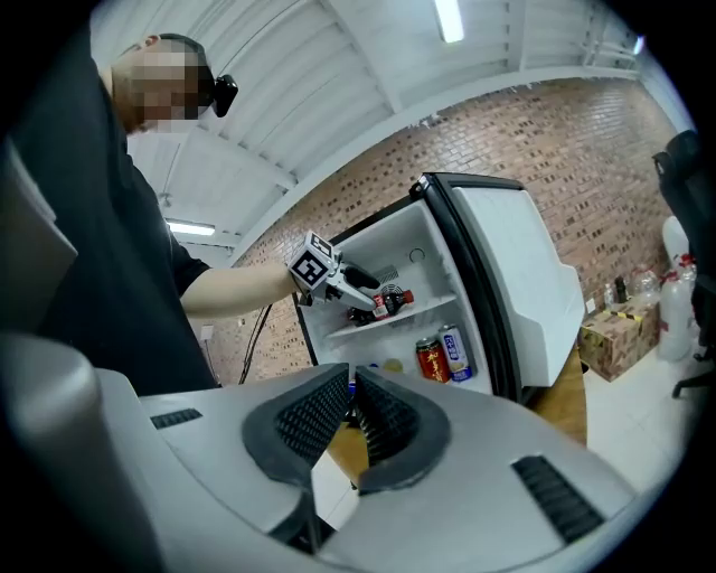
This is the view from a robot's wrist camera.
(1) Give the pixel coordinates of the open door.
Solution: column 508, row 279
